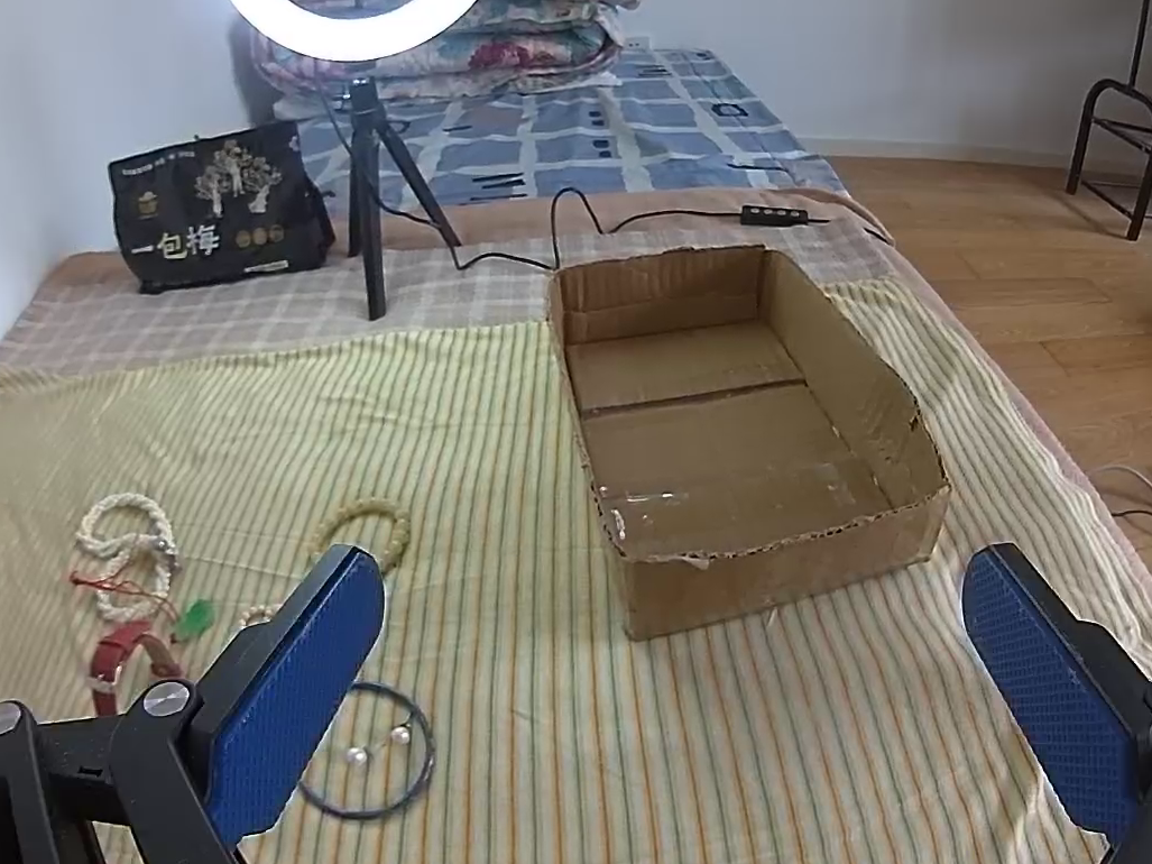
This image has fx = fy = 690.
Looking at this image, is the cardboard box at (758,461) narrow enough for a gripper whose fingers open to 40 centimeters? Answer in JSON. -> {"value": true}
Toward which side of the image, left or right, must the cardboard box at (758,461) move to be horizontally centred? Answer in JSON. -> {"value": "left"}
